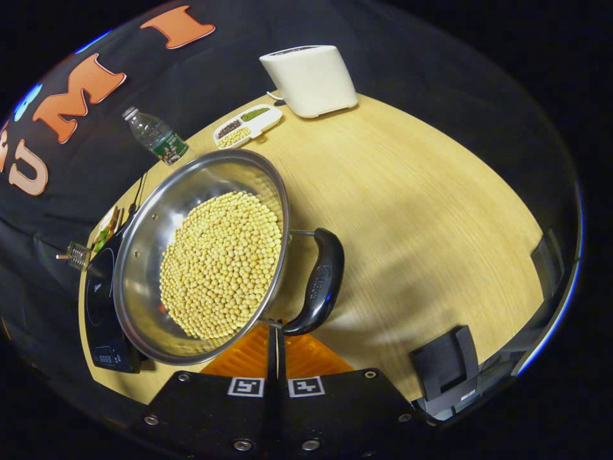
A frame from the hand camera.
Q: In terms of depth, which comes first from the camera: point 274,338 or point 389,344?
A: Point 274,338, by the look of it.
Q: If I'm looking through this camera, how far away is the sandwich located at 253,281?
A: I can't spot any sandwich.
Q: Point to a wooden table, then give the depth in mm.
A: 406,211, 184 millimeters
